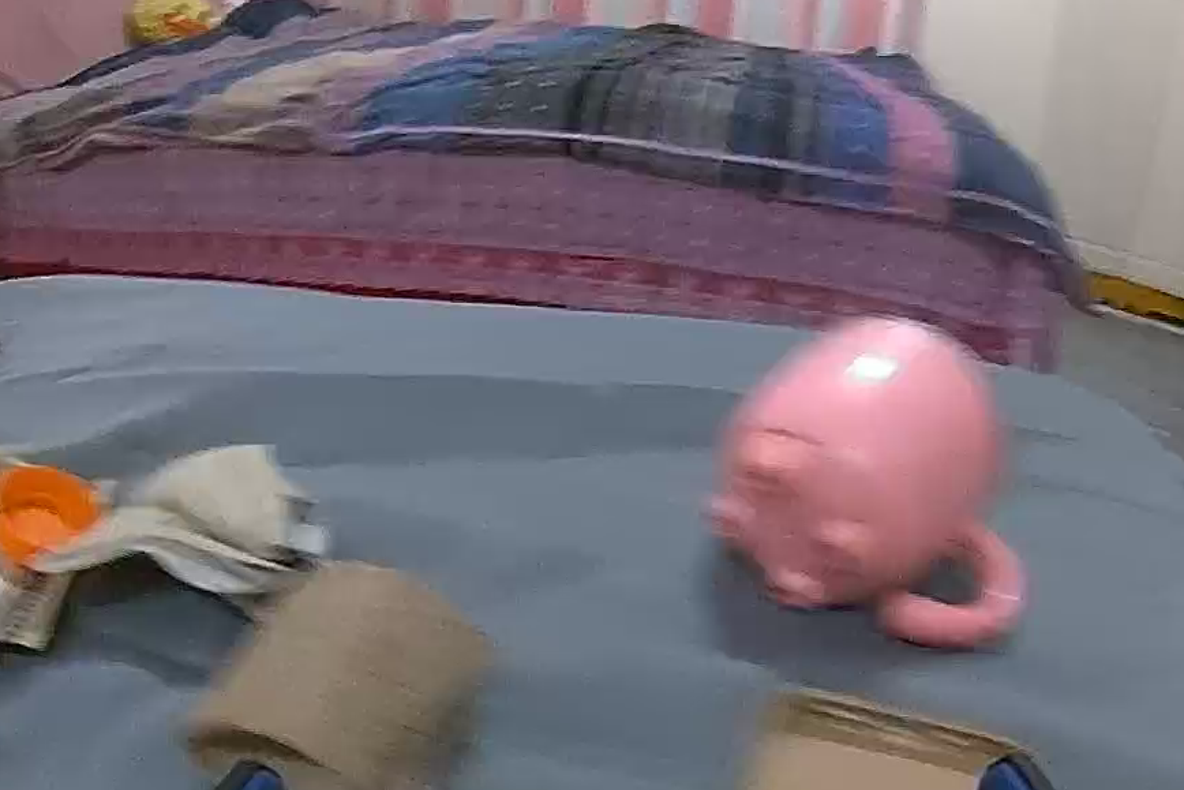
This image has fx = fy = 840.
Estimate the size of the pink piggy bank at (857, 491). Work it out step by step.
Real span: about 9.2 cm
Endpoints: (832, 331), (879, 626)
Span in pixels = sqrt((879 - 832)^2 + (626 - 331)^2) = 299 px
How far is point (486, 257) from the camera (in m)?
1.15
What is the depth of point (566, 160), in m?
1.06
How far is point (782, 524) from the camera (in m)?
0.24
